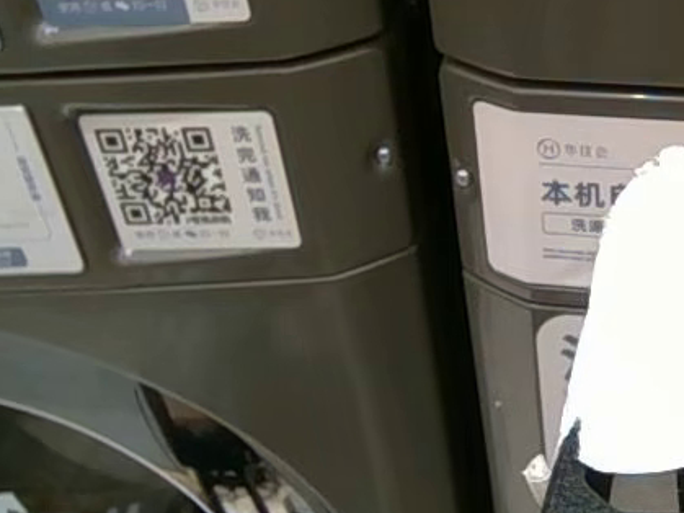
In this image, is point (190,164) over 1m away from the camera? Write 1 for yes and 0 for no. 0
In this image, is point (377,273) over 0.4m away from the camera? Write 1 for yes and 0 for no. 1
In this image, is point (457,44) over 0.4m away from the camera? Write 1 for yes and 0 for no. 1
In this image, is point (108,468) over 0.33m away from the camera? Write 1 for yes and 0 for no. 1
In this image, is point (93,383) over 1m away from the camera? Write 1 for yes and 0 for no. 0
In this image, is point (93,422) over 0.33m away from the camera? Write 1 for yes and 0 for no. 1
